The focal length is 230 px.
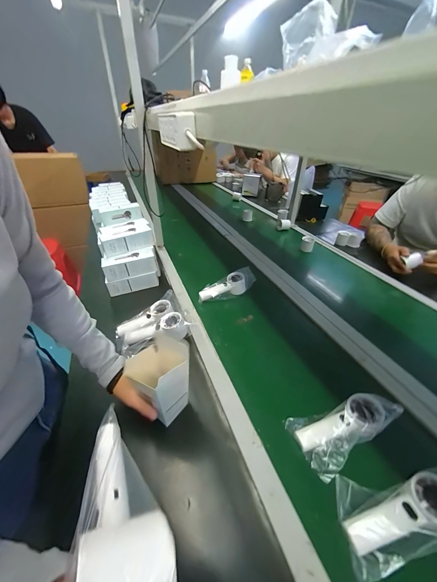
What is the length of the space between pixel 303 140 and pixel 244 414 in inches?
17.84

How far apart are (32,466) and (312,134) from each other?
0.607m

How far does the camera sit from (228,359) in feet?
1.889

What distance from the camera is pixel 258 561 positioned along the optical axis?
0.297 m

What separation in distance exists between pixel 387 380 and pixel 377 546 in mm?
317

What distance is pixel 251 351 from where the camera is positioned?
1.975ft

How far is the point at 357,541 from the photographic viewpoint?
29.7 centimetres

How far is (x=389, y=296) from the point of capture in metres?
0.833

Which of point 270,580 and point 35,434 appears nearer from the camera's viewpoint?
point 270,580

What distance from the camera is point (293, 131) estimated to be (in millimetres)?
198

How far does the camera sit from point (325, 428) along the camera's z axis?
40.5 centimetres

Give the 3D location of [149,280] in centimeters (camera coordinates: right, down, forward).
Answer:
(-24.2, -3.4, 79.6)

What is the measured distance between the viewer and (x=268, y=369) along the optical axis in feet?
1.869

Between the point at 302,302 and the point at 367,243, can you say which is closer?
the point at 302,302

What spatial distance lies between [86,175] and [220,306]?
218.3cm

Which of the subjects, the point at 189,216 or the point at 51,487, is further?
the point at 189,216

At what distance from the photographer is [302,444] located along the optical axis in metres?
0.396

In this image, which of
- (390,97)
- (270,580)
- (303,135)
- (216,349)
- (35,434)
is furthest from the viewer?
(216,349)

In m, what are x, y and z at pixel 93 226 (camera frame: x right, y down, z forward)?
(-0.583, -0.299, 1.062)

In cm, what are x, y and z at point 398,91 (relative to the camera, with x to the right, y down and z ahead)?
(9.2, -10.2, 12.0)

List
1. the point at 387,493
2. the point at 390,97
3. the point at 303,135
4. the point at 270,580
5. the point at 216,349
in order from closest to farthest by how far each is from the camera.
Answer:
1. the point at 390,97
2. the point at 303,135
3. the point at 270,580
4. the point at 387,493
5. the point at 216,349

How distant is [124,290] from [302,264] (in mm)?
798

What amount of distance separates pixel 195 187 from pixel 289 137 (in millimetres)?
2186
